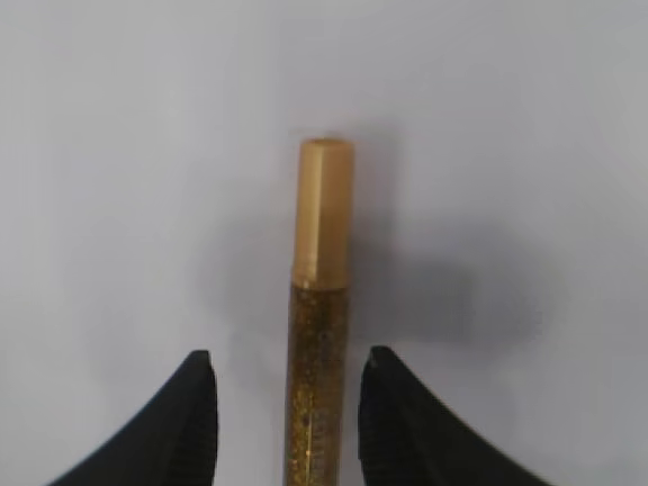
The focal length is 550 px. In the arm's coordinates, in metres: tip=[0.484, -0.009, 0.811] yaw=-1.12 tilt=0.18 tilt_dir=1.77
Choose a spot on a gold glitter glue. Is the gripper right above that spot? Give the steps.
Gold glitter glue: pixel (316, 406)
Spot straight below the gripper: (290, 344)
Error right in the picture ≈ 0.006 m
Error up in the picture ≈ -0.015 m
Picture right, in the arm's axes = (cos(yaw), sin(yaw)) = (cos(-1.12), sin(-1.12)) = (0.436, -0.900)
Picture up, in the arm's axes = (-sin(yaw), cos(yaw)) = (0.900, 0.436)
Move = error right * picture right + error up * picture up = 0.006 * (0.436, -0.900) + (-0.015) * (0.900, 0.436) = (-0.011, -0.012) m
Goal = tip + move = (0.484, -0.009) + (-0.011, -0.012) = (0.473, -0.021) m
Length of the move = sqrt((-0.011)^2 + (-0.012)^2) = 0.016 m
Lined up (within 0.02 m)? 0.016 < 0.02, so yes
